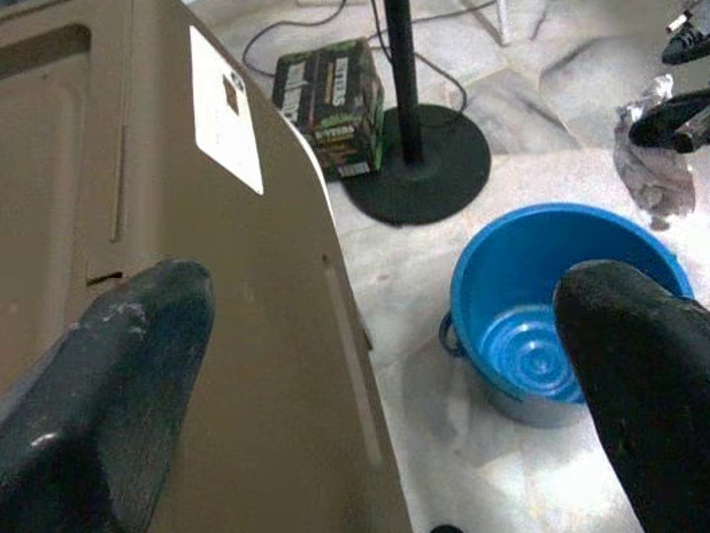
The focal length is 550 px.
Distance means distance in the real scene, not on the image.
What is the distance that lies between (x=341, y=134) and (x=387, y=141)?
14.8 cm

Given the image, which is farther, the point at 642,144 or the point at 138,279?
the point at 642,144

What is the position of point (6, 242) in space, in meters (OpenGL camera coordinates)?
(-0.145, 0.010, -0.224)

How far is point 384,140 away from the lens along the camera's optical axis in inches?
41.59

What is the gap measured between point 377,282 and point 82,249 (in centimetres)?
76.5

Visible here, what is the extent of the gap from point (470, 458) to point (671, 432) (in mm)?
781

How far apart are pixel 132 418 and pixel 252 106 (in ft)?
0.956

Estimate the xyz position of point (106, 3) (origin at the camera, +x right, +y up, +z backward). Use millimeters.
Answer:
(-124, 131, -266)

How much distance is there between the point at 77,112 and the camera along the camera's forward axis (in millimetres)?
251

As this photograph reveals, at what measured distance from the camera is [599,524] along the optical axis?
2.395 ft

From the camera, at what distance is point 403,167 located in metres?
1.029

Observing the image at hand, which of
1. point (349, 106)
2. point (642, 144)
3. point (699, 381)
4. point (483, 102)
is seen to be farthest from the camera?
point (483, 102)

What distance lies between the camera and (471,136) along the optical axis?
103.9 cm

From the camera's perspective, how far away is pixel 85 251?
0.193 meters

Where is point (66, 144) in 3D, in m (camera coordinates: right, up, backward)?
(-0.131, 0.056, -0.244)

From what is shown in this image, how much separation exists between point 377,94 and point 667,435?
1031 mm

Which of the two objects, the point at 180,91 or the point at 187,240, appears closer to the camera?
the point at 187,240

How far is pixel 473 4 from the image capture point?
1227 millimetres

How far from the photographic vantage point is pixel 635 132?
1.162ft

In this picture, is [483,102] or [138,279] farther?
[483,102]

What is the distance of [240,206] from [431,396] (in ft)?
2.146

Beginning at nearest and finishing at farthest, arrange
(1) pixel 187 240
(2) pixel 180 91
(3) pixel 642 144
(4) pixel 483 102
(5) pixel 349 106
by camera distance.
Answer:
(1) pixel 187 240
(2) pixel 180 91
(3) pixel 642 144
(5) pixel 349 106
(4) pixel 483 102

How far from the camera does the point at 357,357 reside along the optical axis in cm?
31.9
